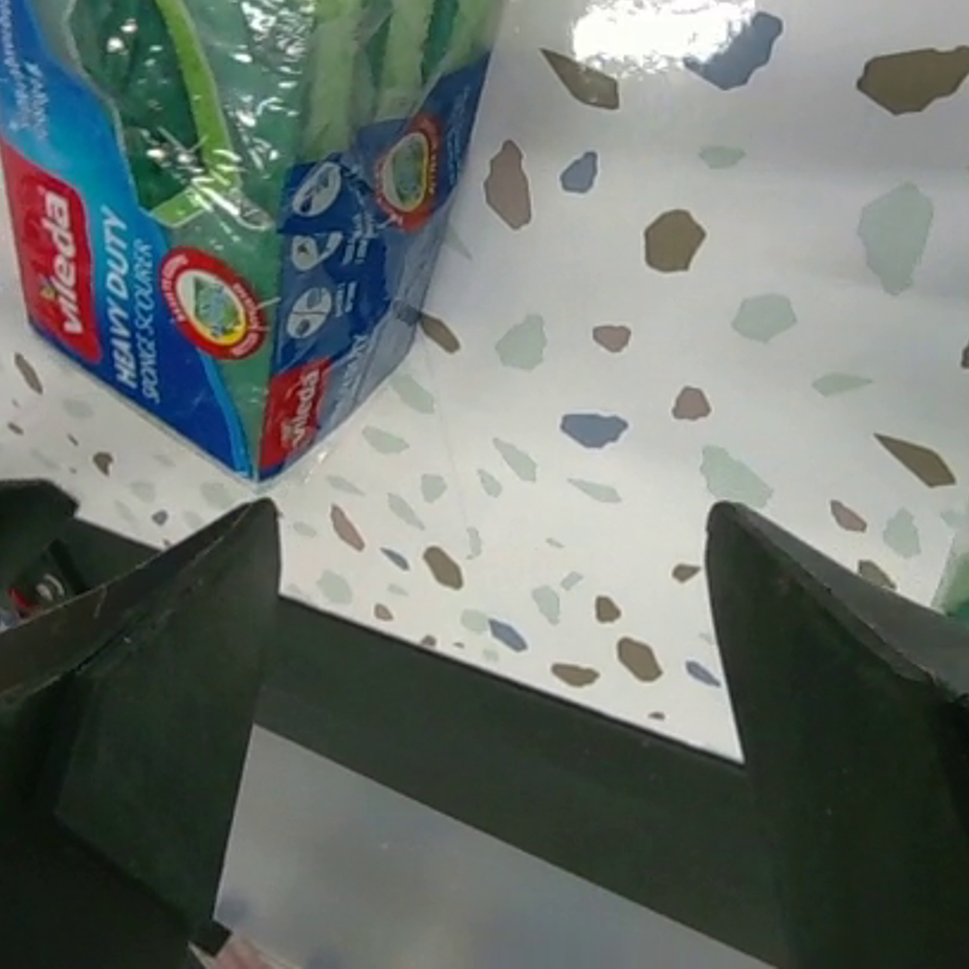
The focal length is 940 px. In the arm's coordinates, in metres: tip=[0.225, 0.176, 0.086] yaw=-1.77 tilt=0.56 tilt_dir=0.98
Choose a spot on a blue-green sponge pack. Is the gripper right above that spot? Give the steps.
Blue-green sponge pack: pixel (234, 89)
Where the gripper would land: (678, 296)
Offset right in the image: about -0.055 m
Offset up in the image: about 0.055 m
Image right, in the arm's axes = (cos(yaw), sin(yaw)) = (cos(-1.77), sin(-1.77)) = (-0.198, -0.980)
Image up, in the arm's axes = (-sin(yaw), cos(yaw)) = (0.980, -0.198)
Move = offset right * image right + offset up * image up = -0.055 * (-0.198, -0.980) + 0.055 * (0.980, -0.198) = (0.065, 0.043) m
Target = tip + move = (0.225, 0.176) + (0.065, 0.043) = (0.290, 0.219) m
Length of the move = sqrt(0.065^2 + 0.043^2) = 0.078 m
Lined up (within 0.02 m)? 0.078 >= 0.02, so no
